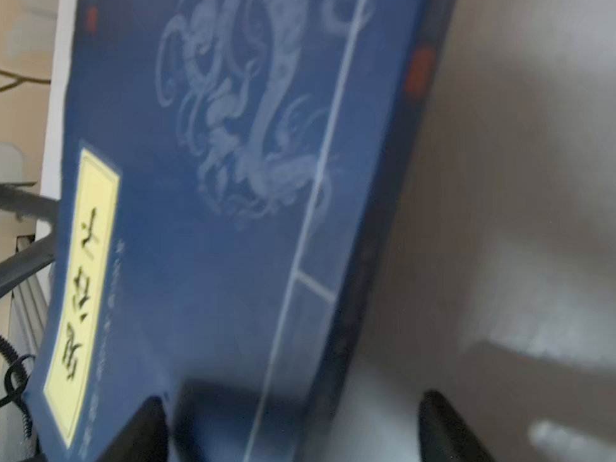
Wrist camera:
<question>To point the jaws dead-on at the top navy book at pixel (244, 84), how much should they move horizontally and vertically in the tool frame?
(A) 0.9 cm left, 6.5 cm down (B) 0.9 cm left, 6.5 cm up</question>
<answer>B</answer>
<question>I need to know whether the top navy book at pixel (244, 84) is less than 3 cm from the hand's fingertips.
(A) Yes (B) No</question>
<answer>B</answer>
